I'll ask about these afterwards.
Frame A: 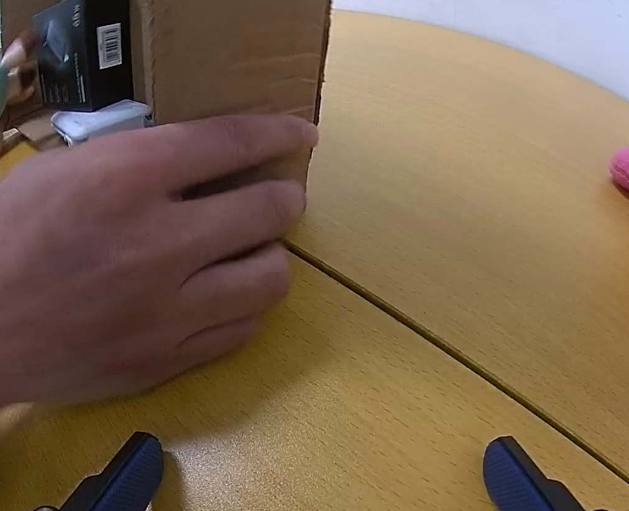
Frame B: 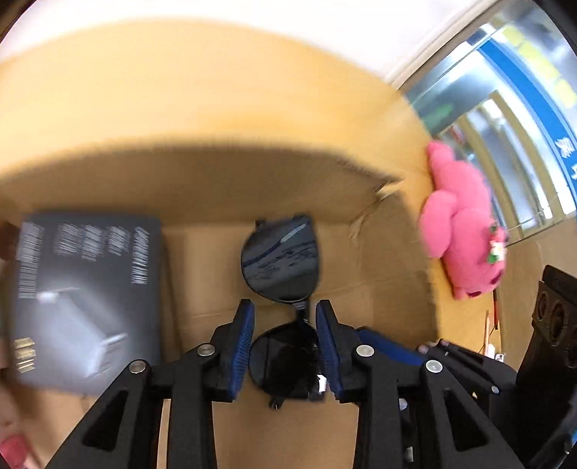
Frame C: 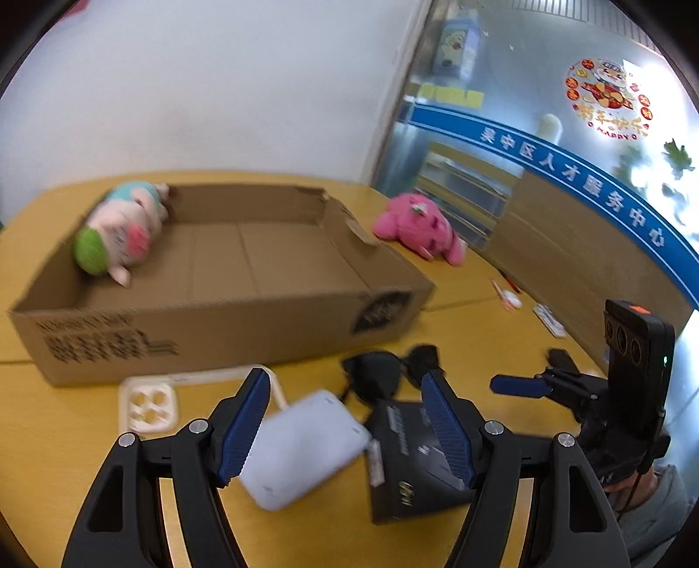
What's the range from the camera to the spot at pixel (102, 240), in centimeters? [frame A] The estimated depth of the spot at pixel (102, 240) from the camera is 8.6 cm.
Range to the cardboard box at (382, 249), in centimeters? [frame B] The estimated depth of the cardboard box at (382, 249) from the camera is 20.1 cm.
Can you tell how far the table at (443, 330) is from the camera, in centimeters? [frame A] The z-distance from the camera to the table at (443, 330) is 13.9 cm.
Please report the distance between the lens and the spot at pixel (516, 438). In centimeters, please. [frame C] The estimated depth of the spot at pixel (516, 438) from the camera is 6.2 cm.
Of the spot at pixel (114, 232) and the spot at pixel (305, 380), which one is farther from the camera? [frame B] Of the two, the spot at pixel (305, 380) and the spot at pixel (114, 232), the farther is the spot at pixel (305, 380).
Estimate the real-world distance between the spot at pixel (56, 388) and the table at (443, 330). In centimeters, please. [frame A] The distance of the spot at pixel (56, 388) from the table at (443, 330) is about 13.8 cm.
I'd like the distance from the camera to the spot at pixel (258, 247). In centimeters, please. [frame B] Measured from the camera, the spot at pixel (258, 247) is 17.7 cm away.
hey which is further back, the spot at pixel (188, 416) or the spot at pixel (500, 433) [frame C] Between the spot at pixel (188, 416) and the spot at pixel (500, 433), the more distant from the lens is the spot at pixel (188, 416).
